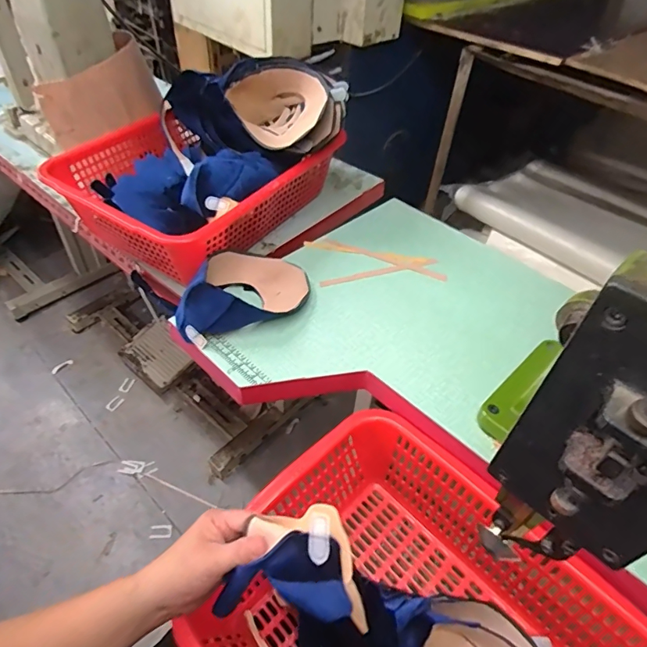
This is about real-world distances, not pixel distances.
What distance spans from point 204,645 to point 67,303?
4.771 feet

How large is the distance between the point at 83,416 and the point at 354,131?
120.4 cm

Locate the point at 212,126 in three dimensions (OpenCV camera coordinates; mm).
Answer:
(-180, -319, 744)

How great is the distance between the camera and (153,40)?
7.247 feet

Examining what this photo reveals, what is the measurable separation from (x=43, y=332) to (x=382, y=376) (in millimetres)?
1408

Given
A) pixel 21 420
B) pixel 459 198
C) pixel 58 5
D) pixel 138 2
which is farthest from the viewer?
pixel 138 2

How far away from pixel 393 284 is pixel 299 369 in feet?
0.74

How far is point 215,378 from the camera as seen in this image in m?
1.41

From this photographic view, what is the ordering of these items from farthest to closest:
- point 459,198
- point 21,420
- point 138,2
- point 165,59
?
point 165,59, point 138,2, point 459,198, point 21,420

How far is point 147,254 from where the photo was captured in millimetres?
678

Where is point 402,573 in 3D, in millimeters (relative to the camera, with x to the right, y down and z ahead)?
(100, 317, 580)

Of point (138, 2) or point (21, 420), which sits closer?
point (21, 420)

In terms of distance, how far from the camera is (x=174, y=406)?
1.35m

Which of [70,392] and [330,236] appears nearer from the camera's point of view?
[330,236]

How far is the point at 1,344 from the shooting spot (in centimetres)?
149.9

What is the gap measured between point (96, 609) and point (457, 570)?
1.344 feet

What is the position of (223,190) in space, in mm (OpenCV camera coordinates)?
(-144, -192, 659)

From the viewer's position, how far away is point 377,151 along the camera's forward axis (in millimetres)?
1582

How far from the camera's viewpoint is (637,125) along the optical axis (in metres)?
1.64

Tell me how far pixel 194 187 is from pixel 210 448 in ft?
2.72

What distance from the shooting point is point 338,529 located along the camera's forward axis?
35.5 centimetres

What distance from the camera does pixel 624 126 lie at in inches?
65.62
